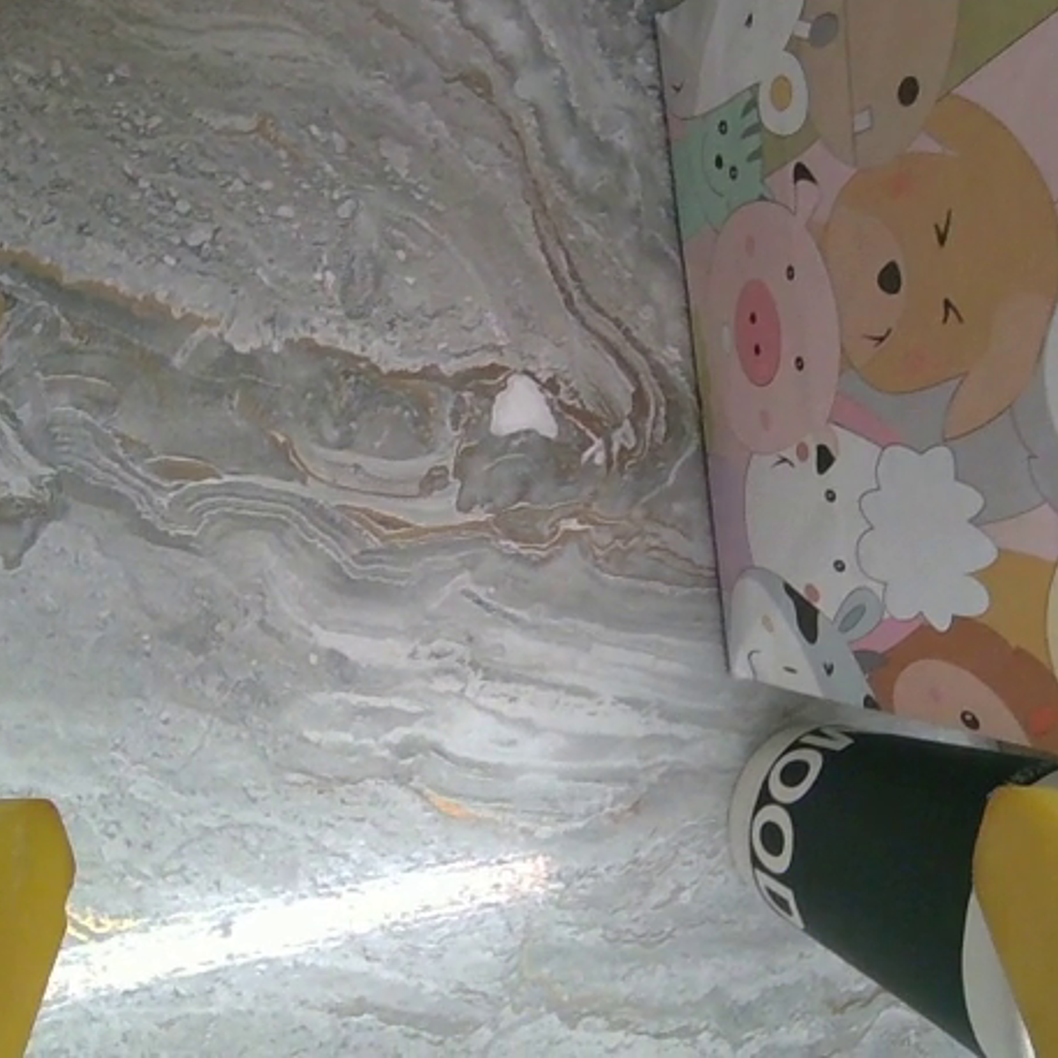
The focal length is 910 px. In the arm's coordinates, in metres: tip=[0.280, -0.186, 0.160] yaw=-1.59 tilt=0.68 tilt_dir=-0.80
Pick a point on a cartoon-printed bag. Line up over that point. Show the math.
Cartoon-printed bag: pixel (952, 156)
Going straight down, the gripper lands at: (223, 657)
Error right in the image ≈ 0.124 m
Error up in the image ≈ 0.107 m
Image right, in the arm's axes = (cos(yaw), sin(yaw)) = (cos(-1.59), sin(-1.59)) = (-0.019, -1.000)
Image up, in the arm's axes = (-sin(yaw), cos(yaw)) = (1.000, -0.019)
Move = error right * image right + error up * image up = 0.124 * (-0.019, -1.000) + 0.107 * (1.000, -0.019) = (0.105, -0.126) m
Goal = tip + move = (0.280, -0.186) + (0.105, -0.126) = (0.385, -0.312) m
Length of the move = sqrt(0.105^2 + (-0.126)^2) = 0.164 m
Lined up before moving (within 0.02 m)? 0.164 >= 0.02, so no
